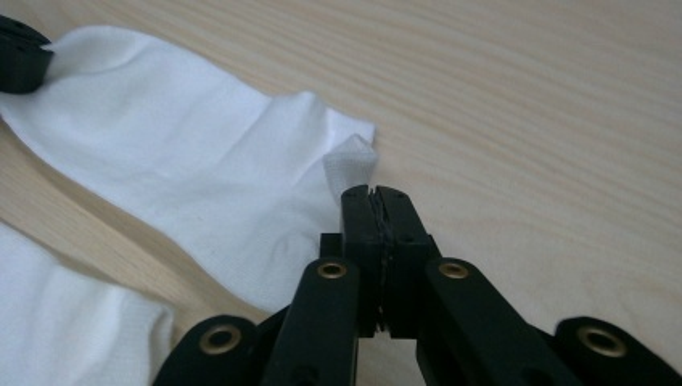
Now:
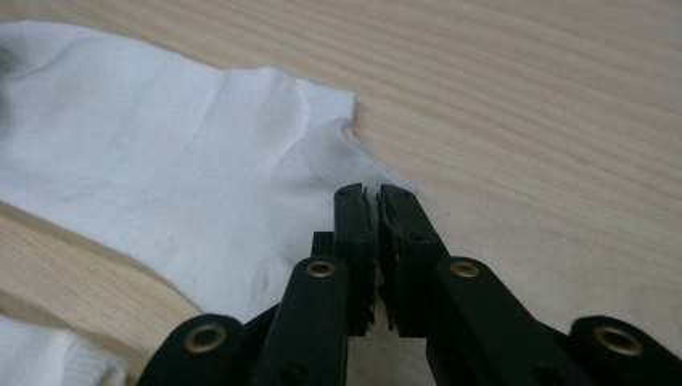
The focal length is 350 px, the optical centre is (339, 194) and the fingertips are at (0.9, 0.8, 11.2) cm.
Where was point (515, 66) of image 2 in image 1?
[500, 89]
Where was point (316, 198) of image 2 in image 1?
[330, 200]
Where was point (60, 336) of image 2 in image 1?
[114, 290]
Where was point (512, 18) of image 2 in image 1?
[499, 48]
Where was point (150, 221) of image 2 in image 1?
[183, 201]
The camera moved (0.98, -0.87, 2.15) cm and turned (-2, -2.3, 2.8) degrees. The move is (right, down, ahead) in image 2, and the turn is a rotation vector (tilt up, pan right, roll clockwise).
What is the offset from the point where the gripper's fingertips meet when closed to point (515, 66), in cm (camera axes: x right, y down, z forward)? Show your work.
Match in image 1: (500, 89)
Lens distortion: small
With the camera's turn undone = (500, 89) rotated by (2, 2.3, -2.8) degrees = (514, 65)
Disparity in x = 514 − 515 = -1 px, too small to triangulate
Depth ≈ 14.8 cm
Right of the camera = (x − centre x) × depth ÷ focal length = (515 − 339) × 14.8 ÷ 350 = 7.4 cm
Down from the camera = (y − centre y) × depth ÷ focal length = (66 − 194) × 14.8 ÷ 350 = -5.4 cm
From the fingertips = (right, down, depth) − fingertips = (7.4, -5.4, 14.8) − (0.9, 0.8, 11.2) = (6.5, -6.2, 3.6) cm
Is that point where the fingertips would close? no
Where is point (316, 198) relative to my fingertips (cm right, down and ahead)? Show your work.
Match in image 1: (330, 200)
Lens distortion: small
With the camera's turn undone = (330, 200) rotated by (2, 2.3, -2.8) degrees = (344, 188)
Disparity in x = 344 − 316 = 28 px
Pixels from centre = 344 − 339 = 5 px
Depth = (focal length × move right − pixels from centre × move ahead) ÷ disparity = (350 × 0.98 − 5 × 2.15) ÷ 28 = (343 − 10.75) ÷ 28 = 332.25 ÷ 28 = 11.9 cm
Right of the camera = (x − centre x) × depth ÷ focal length = (316 − 339) × 11.9 ÷ 350 = -0.8 cm
Down from the camera = (y − centre y) × depth ÷ focal length = (198 − 194) × 11.9 ÷ 350 = 0.1 cm
From the fingertips = (right, down, depth) − fingertips = (-0.8, 0.1, 11.9) − (0.9, 0.8, 11.2) = (-1.7, -0.7, 0.7) cm
Is that point where the fingertips would close? maybe
